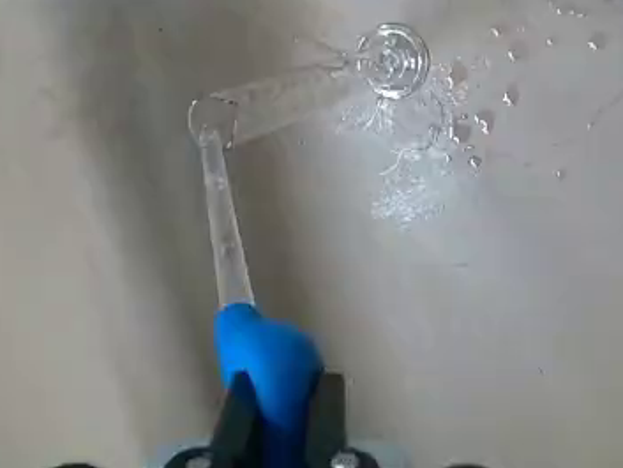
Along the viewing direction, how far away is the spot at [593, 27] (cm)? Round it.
46 centimetres
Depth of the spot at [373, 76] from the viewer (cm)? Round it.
55 centimetres
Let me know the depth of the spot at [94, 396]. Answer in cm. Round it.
89 centimetres
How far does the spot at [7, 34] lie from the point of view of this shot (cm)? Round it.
75 centimetres
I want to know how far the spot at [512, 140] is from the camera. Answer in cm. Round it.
51 centimetres
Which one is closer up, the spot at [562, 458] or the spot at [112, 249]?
the spot at [562, 458]
